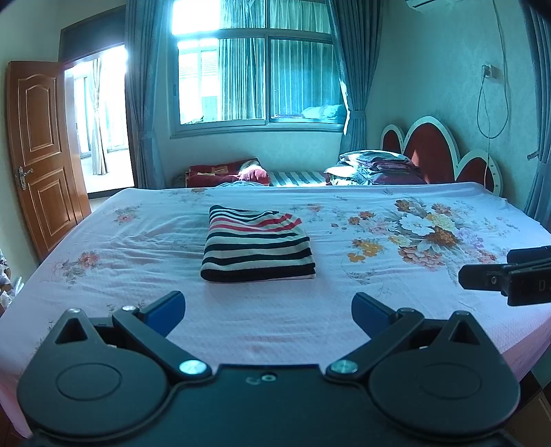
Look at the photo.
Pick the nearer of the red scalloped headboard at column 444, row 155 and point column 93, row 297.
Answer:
That's point column 93, row 297.
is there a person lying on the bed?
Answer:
No, nobody's there
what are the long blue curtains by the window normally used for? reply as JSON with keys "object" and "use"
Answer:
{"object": "curtains", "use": "covering the window to block light and give privacy"}
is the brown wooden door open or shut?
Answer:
Open
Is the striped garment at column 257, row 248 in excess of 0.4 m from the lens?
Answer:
Yes
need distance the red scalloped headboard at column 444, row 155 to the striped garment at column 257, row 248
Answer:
The distance is about 1.70 m.
